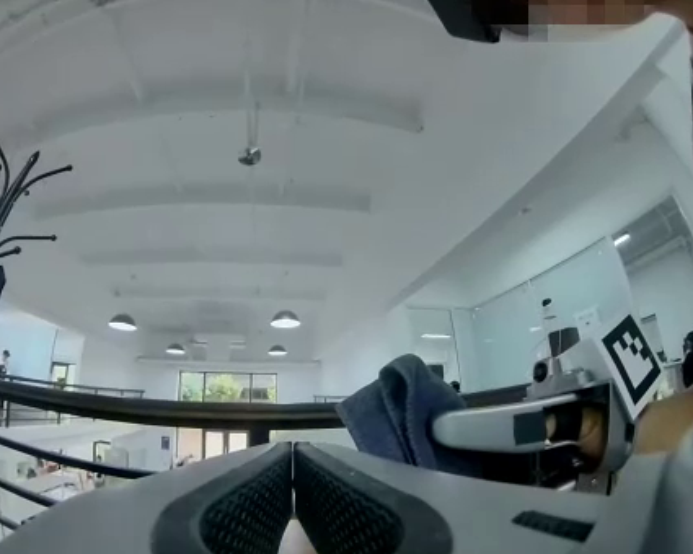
the camera and the spot at pixel [186, 232] less than 190 centimetres apart?

no

Estimate depth: the spot at pixel [106, 206].

Close to 306 centimetres.

How far does the spot at pixel [519, 290] lie from the point of view of this shot?

Close to 450 centimetres.

